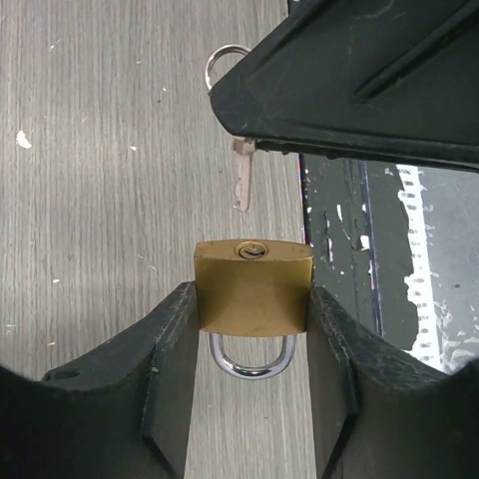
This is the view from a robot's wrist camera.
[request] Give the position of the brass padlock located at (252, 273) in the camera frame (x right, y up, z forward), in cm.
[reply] (-0.1, -1.0, 13.1)
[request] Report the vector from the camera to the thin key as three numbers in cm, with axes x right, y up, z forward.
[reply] (-0.3, 2.5, 11.2)
